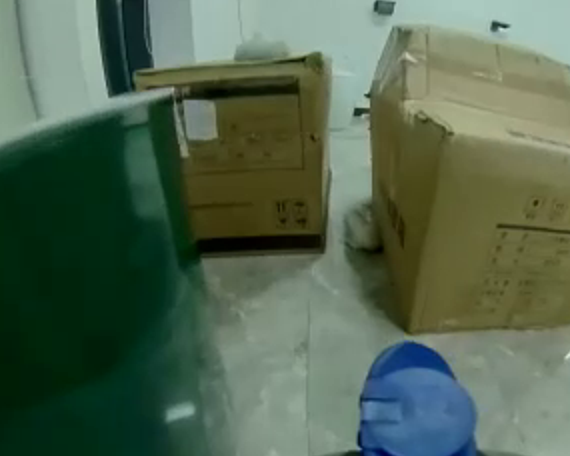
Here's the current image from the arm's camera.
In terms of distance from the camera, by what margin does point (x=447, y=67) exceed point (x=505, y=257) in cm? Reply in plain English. My estimate is 20.9 cm.
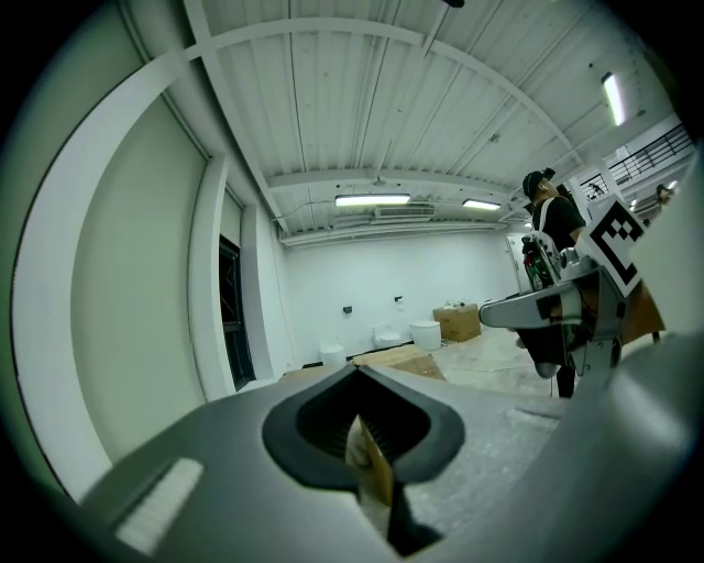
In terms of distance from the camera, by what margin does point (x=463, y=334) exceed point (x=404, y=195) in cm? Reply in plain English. My estimate is 40.0 cm.
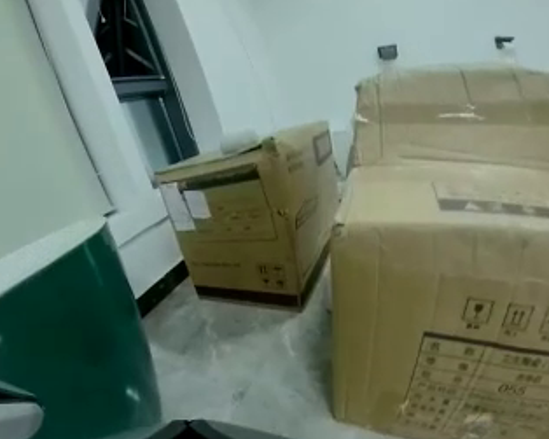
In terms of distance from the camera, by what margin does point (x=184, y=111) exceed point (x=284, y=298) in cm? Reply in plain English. My estimate is 82.8 cm.
